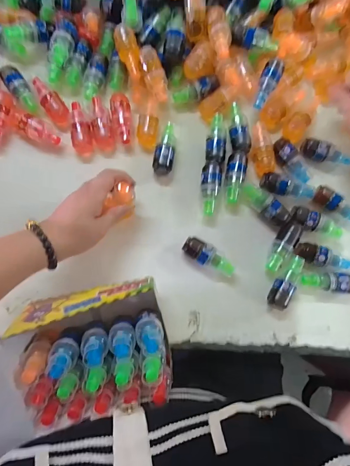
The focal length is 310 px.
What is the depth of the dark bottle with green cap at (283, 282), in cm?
43.5
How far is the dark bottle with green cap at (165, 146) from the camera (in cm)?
46.1
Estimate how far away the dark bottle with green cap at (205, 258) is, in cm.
43.4
